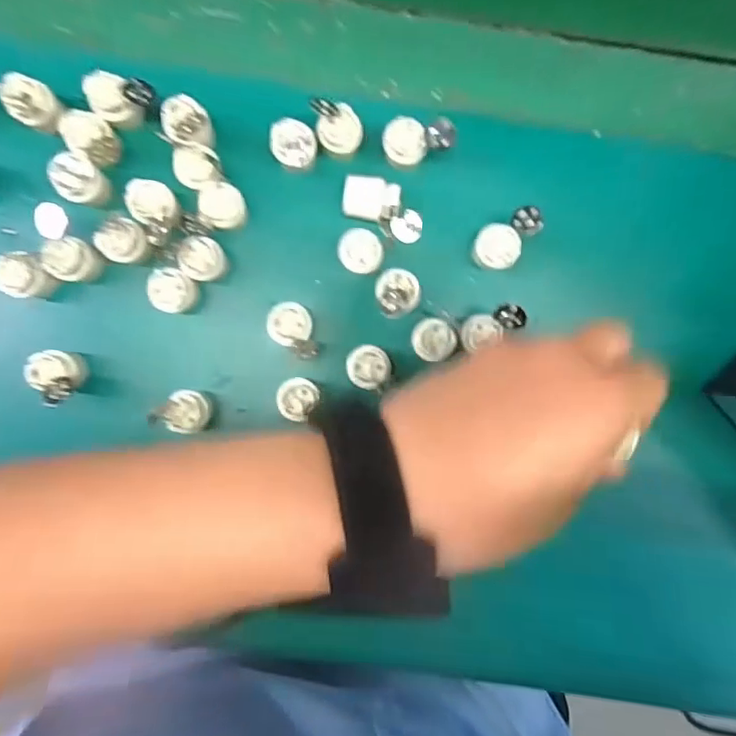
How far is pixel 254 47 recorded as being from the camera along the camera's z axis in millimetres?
305

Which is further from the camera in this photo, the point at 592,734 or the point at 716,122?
the point at 592,734

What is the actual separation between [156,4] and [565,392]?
29.0 centimetres

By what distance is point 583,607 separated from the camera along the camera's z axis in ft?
1.110

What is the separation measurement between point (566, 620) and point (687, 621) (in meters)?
0.064

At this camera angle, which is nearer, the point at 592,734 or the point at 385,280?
the point at 385,280

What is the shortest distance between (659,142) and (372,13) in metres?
0.171

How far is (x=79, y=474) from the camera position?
0.847 ft

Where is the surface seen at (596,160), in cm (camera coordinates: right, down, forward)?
(12.6, -11.4, 31.7)

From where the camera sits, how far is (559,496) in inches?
7.84

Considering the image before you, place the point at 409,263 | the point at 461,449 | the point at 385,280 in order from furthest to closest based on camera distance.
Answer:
the point at 409,263, the point at 385,280, the point at 461,449

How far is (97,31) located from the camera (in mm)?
304

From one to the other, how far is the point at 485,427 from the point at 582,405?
35 millimetres

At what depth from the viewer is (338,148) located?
291mm

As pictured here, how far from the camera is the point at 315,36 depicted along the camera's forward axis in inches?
12.05

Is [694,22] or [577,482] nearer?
[577,482]

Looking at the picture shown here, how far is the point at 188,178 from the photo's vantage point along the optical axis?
28.4cm

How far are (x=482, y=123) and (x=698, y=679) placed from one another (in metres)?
0.316

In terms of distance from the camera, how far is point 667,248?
1.072ft

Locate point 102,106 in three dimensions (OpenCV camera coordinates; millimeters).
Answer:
(-129, -127, 281)

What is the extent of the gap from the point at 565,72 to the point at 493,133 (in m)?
0.047

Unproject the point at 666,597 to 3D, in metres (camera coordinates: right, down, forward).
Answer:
(0.164, 0.126, 0.317)

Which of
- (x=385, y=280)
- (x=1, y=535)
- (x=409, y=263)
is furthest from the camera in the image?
(x=409, y=263)
